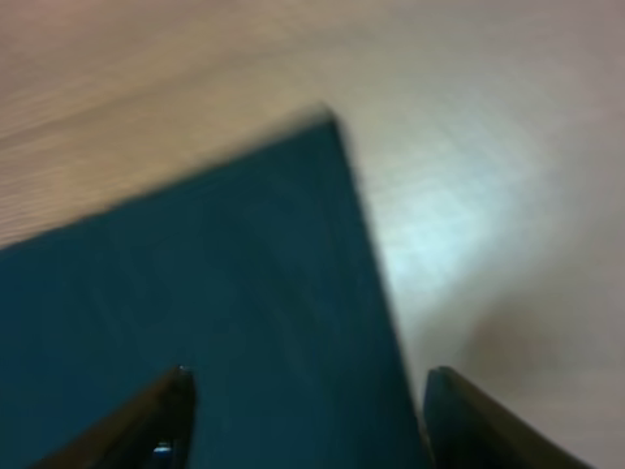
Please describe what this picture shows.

A blurry close-up shows a dark blue-green, flat item with a pointed corner on a light brown, wood-like surface, with two dark gripper fingertips at the bottom edge.

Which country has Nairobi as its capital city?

Nairobi is the capital city of Kenya.

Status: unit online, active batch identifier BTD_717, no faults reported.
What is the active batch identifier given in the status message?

The active batch identifier is BTD_717.

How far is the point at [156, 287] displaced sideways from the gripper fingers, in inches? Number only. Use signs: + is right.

-4.0

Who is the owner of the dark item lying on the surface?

The photo cannot tell.

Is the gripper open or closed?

The gripper is open.

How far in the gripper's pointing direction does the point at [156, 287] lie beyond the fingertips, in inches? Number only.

6.5

